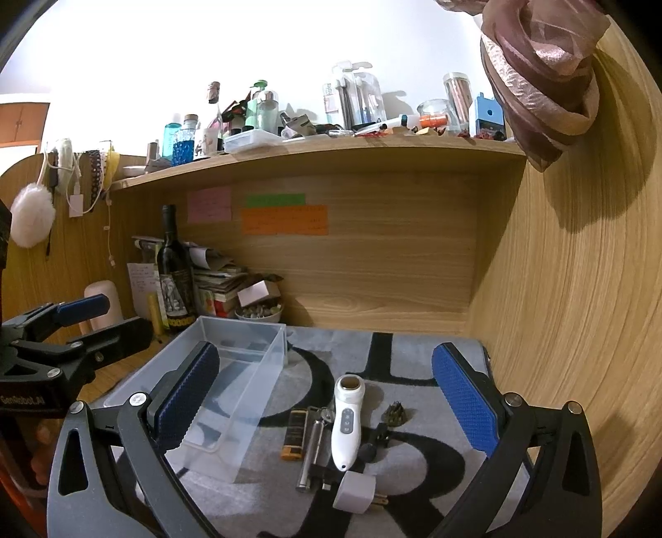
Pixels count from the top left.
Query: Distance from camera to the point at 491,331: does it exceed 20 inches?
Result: Nope.
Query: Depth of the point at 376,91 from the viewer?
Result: The estimated depth of the point at 376,91 from the camera is 16.1 inches.
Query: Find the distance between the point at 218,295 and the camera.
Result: The camera depth at the point at 218,295 is 20.4 inches.
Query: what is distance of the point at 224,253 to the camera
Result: The depth of the point at 224,253 is 24.2 inches.
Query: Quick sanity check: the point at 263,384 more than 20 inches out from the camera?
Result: Nope.
